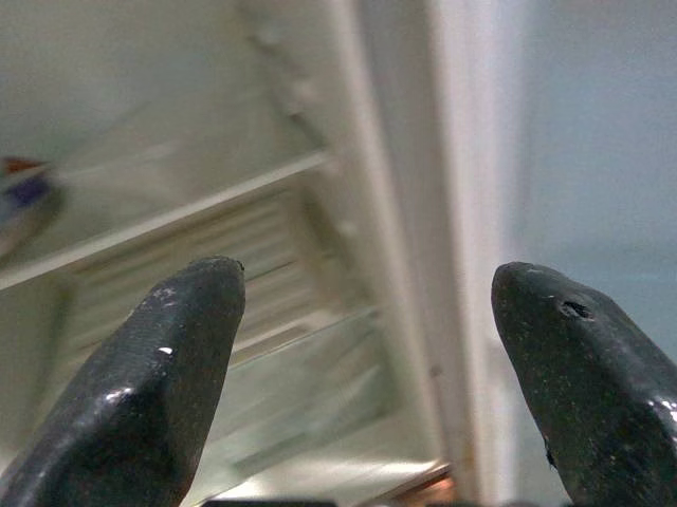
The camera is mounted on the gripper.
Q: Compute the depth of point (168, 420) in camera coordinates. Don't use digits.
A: six centimetres
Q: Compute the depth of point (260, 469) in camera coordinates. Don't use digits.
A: fifty-eight centimetres
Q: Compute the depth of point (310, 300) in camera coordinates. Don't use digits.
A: forty-five centimetres
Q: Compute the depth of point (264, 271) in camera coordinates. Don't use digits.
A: fifty centimetres
